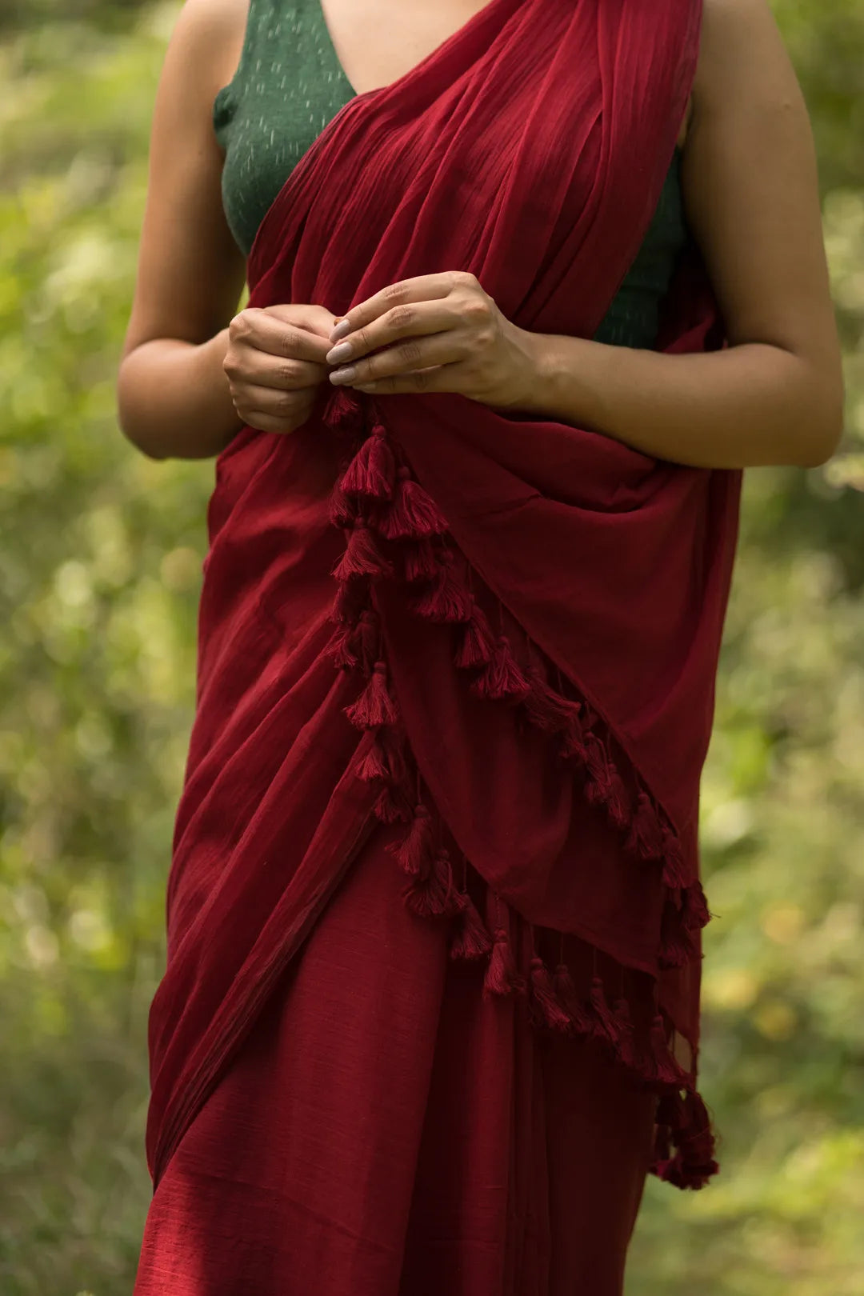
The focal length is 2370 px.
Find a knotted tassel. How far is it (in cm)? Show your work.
Position in the image: (688, 1147)
Edge pixels: (683, 1187), (694, 1093)
Size in pixels = √((694 − 683)² + (1187 − 1093)²) = 95 px
Real size ≈ 7.0 cm
Distance from the camera = focal length × real size ÷ size in pixels = 2370 × 7.0 ÷ 95 = 174.6 cm
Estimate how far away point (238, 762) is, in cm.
160.9
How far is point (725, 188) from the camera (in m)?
1.657
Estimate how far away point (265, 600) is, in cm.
163.5
